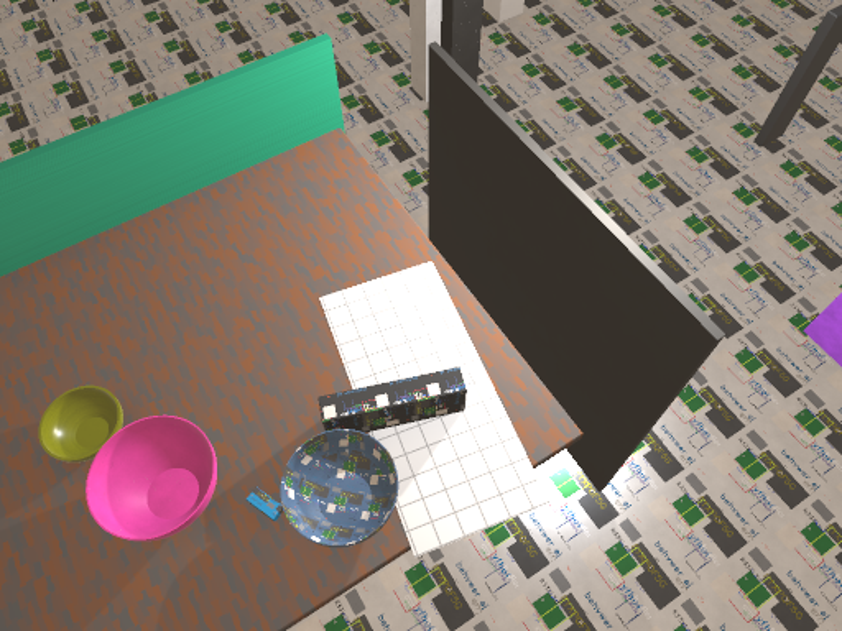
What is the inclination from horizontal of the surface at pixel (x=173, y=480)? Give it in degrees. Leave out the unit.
0
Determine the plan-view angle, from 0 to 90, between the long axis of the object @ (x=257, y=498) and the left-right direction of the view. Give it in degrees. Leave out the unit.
34
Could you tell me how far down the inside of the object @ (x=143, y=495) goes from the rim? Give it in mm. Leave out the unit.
101
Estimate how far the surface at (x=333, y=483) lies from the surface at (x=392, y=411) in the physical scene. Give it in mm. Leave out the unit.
156
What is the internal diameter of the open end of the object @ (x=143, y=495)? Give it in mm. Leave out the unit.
189
